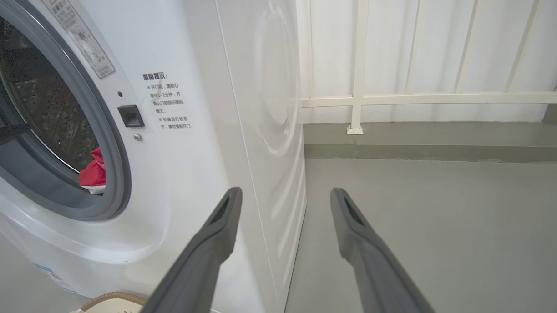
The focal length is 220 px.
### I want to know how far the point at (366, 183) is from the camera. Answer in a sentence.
Its depth is about 81.8 cm.

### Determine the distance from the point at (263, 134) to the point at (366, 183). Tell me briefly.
Roughly 64.1 cm.

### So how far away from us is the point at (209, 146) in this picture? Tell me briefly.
18.6 cm or so.

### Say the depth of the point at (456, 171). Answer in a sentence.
It's roughly 83.2 cm from the lens.

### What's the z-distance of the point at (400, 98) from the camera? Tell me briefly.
Roughly 90.6 cm.

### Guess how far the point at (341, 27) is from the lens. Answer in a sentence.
The point at (341, 27) sits about 87.7 cm away.

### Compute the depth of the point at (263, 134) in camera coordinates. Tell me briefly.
Roughly 29.4 cm.

